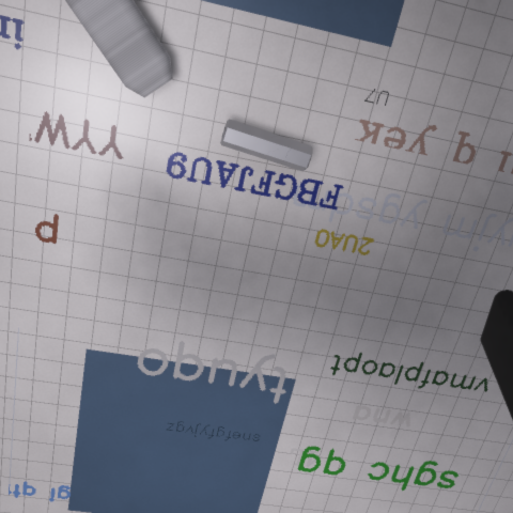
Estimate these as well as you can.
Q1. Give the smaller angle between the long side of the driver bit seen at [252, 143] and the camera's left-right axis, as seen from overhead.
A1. Roughly 18 deg

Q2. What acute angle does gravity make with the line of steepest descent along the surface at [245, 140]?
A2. Roughly 90 deg

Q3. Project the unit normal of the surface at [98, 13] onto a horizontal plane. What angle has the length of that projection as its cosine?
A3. Roughly 90 deg

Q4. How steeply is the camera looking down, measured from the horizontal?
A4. Roughly 67 deg

